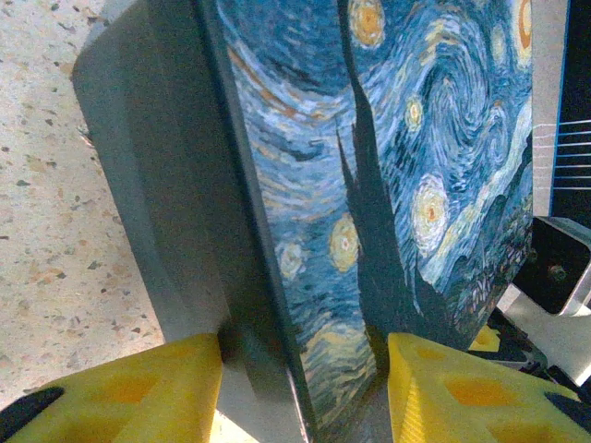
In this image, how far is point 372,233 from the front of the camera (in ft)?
0.26

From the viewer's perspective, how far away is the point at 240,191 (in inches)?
2.27

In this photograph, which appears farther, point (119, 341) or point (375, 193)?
point (119, 341)

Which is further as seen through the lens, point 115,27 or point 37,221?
point 37,221

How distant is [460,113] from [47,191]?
0.12 meters

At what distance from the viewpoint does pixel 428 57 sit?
9.1 cm

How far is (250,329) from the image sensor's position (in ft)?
0.23

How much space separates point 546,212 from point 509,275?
48.8 cm

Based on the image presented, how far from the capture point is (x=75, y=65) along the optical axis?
0.308 ft

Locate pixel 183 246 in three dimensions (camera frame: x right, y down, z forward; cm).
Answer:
(-2.6, 0.6, 8.2)

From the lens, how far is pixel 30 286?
0.323 feet

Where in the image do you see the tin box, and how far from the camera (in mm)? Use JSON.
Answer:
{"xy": [389, 185], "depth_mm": 83}

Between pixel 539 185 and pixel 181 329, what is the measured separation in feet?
1.84

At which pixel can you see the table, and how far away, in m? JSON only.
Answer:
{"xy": [46, 230], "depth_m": 0.100}

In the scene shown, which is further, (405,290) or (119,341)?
(119,341)

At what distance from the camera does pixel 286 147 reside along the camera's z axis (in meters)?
0.06

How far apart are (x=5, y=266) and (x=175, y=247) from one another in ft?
0.16

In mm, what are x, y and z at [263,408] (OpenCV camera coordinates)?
(-7, 44, 83)

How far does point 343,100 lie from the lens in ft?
0.23
